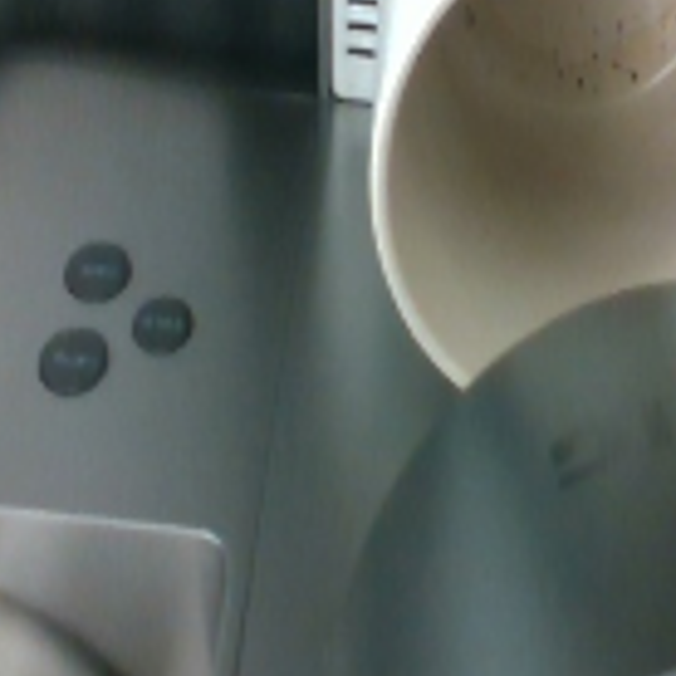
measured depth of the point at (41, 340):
0.303 meters
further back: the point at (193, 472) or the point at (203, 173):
the point at (203, 173)
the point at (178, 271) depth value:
0.316 meters
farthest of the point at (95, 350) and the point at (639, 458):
the point at (95, 350)
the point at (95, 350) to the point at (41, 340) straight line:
0.014 meters
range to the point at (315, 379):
0.295 meters
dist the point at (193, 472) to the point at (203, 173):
0.076 meters
